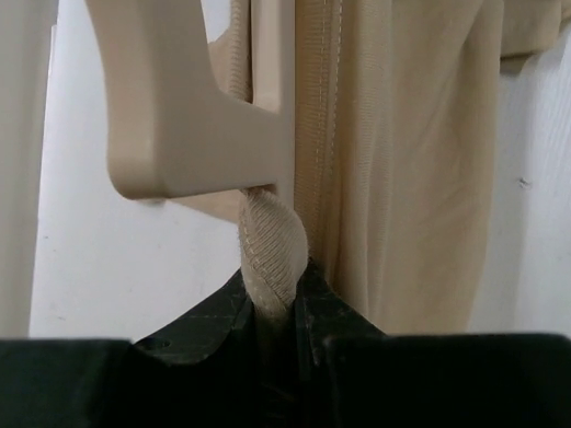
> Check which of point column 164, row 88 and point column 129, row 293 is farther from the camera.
point column 129, row 293
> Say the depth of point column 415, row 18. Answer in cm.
25.7 cm
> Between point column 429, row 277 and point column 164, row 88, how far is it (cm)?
25.0 cm
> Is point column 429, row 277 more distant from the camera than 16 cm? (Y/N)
Y
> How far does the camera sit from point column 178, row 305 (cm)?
41.8 cm
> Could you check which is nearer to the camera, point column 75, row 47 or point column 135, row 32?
point column 135, row 32
